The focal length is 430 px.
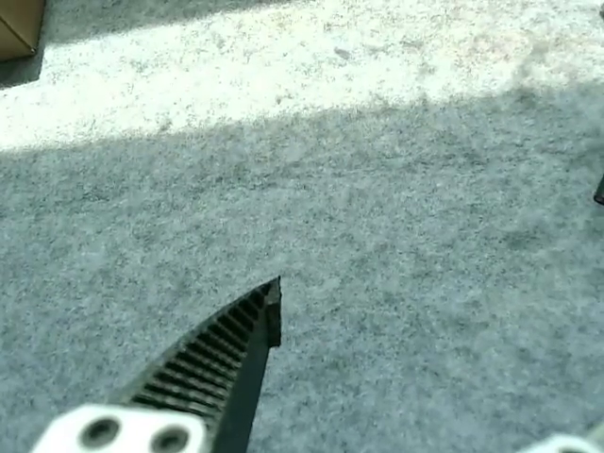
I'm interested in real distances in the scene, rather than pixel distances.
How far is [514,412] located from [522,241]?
0.06m

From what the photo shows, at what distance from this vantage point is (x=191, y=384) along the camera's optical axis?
8.6 cm

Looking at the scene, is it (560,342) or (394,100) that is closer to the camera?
(560,342)

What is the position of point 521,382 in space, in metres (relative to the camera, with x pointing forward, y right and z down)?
(0.150, 0.077, 0.055)

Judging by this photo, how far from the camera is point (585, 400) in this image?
0.14m

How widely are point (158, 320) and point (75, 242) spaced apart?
0.06 m

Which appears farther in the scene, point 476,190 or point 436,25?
point 436,25

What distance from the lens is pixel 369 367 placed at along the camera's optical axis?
0.16m

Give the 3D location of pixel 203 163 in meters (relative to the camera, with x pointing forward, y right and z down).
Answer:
(0.206, -0.048, -0.031)

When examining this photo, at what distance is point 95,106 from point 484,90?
0.20 m

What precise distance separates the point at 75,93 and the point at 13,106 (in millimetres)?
38

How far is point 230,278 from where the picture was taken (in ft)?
0.60

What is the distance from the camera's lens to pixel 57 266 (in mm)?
198

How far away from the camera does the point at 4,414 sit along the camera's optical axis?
0.18 metres

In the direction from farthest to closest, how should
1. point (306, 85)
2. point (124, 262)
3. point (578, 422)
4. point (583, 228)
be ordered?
point (306, 85), point (124, 262), point (583, 228), point (578, 422)

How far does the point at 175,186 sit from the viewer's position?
20.4 cm

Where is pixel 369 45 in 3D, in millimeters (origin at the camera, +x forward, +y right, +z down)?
(218, 34, -92)

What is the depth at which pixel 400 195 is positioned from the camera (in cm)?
18.4

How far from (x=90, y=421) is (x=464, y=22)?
0.23 m

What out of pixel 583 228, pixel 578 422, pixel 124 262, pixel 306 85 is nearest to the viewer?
pixel 578 422

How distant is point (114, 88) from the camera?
0.23 m

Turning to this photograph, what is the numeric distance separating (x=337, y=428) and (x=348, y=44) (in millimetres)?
179

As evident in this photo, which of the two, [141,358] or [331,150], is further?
[331,150]
